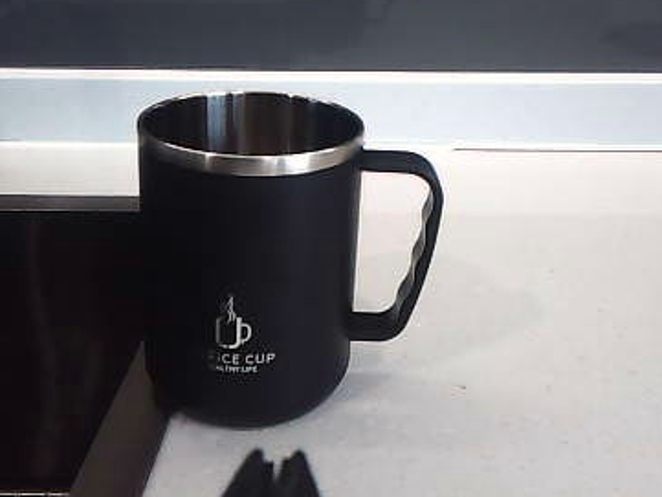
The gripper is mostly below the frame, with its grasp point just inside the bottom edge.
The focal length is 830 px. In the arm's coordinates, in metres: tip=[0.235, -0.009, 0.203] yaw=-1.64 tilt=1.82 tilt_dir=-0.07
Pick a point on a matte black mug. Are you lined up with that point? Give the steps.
Matte black mug: pixel (252, 257)
Where the gripper would land if it went straight down: below the image
Offset right in the image ~ -0.029 m
Offset up in the image ~ 0.178 m
Image right, in the arm's axes = (cos(yaw), sin(yaw)) = (cos(-1.64), sin(-1.64)) = (-0.069, -0.998)
Image up, in the arm's axes = (-sin(yaw), cos(yaw)) = (0.998, -0.069)
Move = offset right * image right + offset up * image up = -0.029 * (-0.069, -0.998) + 0.178 * (0.998, -0.069) = (0.180, 0.017) m
New position = tip + move = (0.235, -0.009) + (0.180, 0.017) = (0.415, 0.008) m
Length of the move = sqrt(0.180**2 + 0.017**2) = 0.181 m
Lined up (within 0.02 m)? 0.181 >= 0.02, so no
